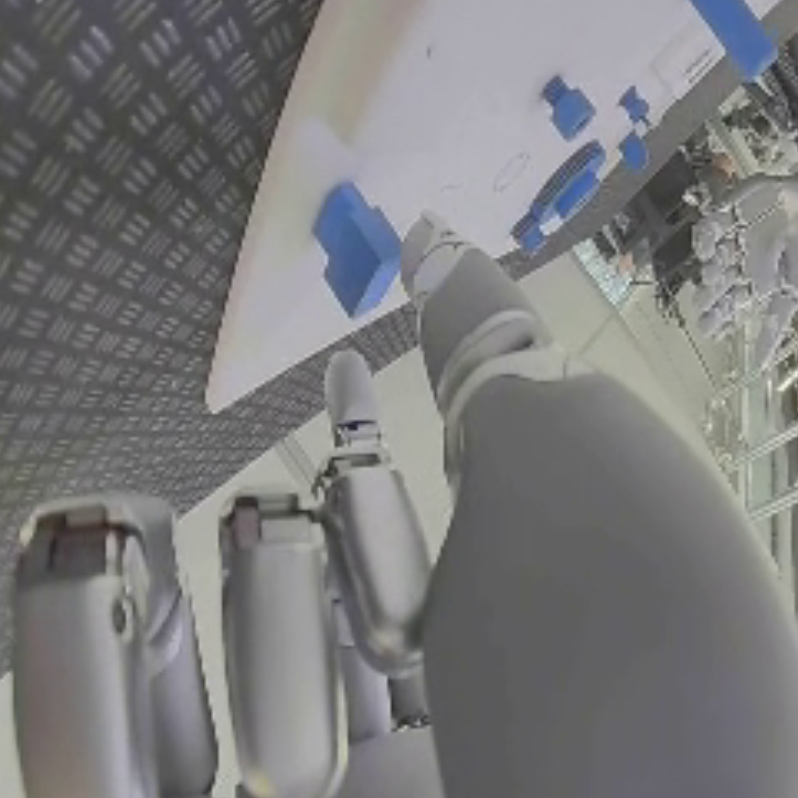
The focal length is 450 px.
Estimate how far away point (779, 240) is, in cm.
31.2
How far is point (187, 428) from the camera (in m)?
0.147
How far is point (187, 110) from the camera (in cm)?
5.8
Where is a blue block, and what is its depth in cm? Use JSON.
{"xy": [355, 236], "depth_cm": 10.0}
